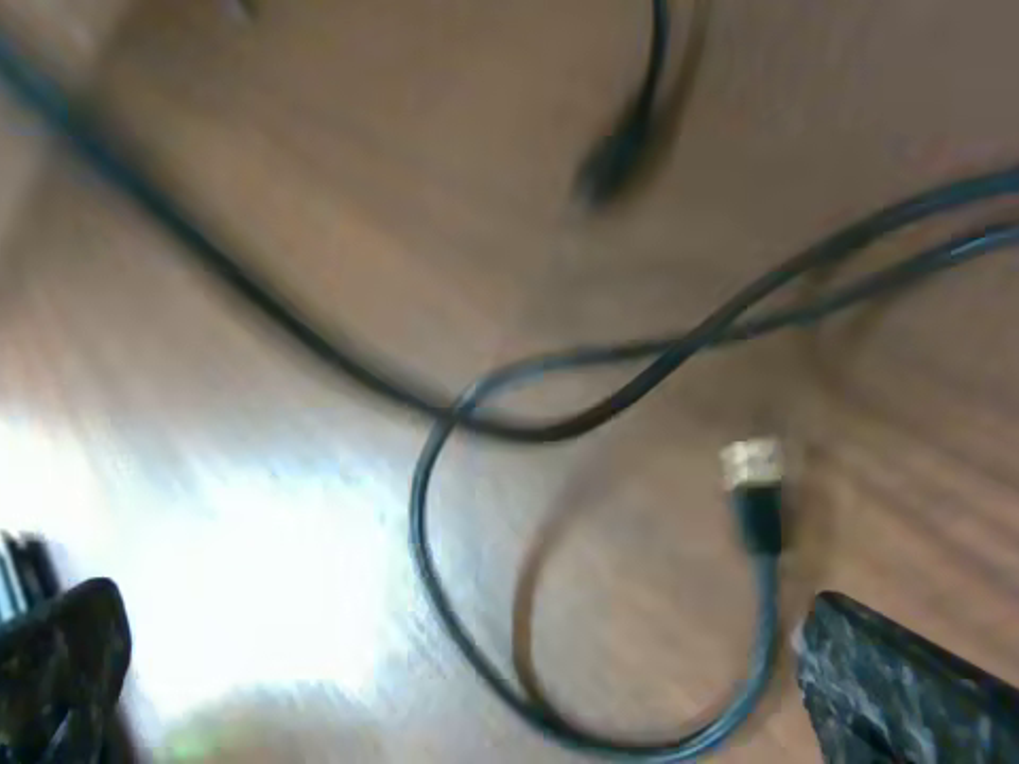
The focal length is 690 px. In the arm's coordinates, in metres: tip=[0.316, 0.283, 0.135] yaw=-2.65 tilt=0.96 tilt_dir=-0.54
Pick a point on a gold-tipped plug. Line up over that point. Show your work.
Gold-tipped plug: at (754, 467)
Going straight down, the gripper lands at: (751, 634)
Gap right in the picture ≈ 0.007 m
Gap up in the picture ≈ 0.049 m
Picture right, in the arm's axes = (cos(yaw), sin(yaw)) = (cos(-2.65), sin(-2.65)) = (-0.882, -0.472)
Picture up, in the arm's axes = (-sin(yaw), cos(yaw)) = (0.472, -0.882)
Move = gap right · picture right + gap up · picture up = 0.007 · (-0.882, -0.472) + 0.049 · (0.472, -0.882) = (0.017, -0.047) m
New position = tip + move = (0.316, 0.283) + (0.017, -0.047) = (0.333, 0.236) m
Length of the move = √(0.017² + (-0.047)²) = 0.050 m
Already lined up (within 0.02 m)? 0.050 ≥ 0.02, so no
